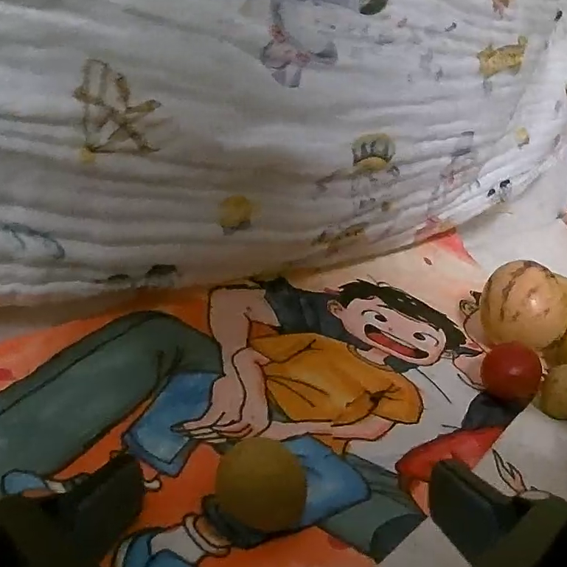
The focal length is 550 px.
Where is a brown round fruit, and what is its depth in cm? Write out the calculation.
Position in the image: (262, 486)
Edge pixels: (216, 471), (305, 497)
Size in pixels = √((305 − 216)² + (497 − 471)²) = 93 px
Physical size ≈ 2.7 cm
Distance from the camera = focal length × physical size / size in pixels = 550 × 2.7 / 93 = 16.0 cm
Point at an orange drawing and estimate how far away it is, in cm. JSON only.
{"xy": [76, 405], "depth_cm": 17.9}
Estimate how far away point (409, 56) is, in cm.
23.0
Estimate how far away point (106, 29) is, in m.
0.14
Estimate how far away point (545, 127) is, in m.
0.40
